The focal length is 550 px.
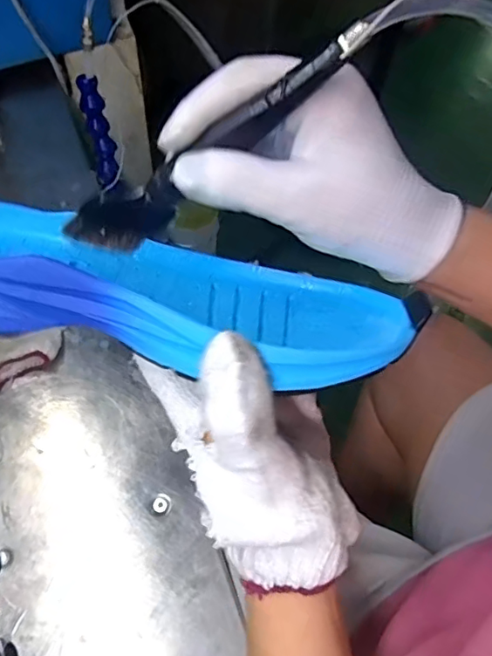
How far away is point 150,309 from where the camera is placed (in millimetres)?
228

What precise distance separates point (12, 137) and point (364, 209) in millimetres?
627

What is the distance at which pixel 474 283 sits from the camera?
276 millimetres

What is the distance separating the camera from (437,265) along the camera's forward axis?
0.264 metres

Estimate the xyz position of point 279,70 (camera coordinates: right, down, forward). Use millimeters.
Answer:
(12, -103, 230)

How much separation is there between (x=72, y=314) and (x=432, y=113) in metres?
2.089

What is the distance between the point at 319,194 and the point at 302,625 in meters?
0.191

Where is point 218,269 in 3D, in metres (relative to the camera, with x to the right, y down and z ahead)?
(-0.016, -0.031, 0.295)

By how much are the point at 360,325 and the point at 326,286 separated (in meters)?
0.035

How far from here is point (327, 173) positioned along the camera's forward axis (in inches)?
9.21

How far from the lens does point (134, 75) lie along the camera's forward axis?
0.816 m

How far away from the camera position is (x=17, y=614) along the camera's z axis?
42.4 cm

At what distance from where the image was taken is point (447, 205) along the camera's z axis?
263 mm

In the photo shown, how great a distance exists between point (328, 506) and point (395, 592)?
222 millimetres

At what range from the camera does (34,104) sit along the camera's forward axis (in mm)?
726

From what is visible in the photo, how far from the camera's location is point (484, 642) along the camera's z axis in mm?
250

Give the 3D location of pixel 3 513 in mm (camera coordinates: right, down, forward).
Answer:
(-216, 164, 461)

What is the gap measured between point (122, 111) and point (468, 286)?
73.7 centimetres
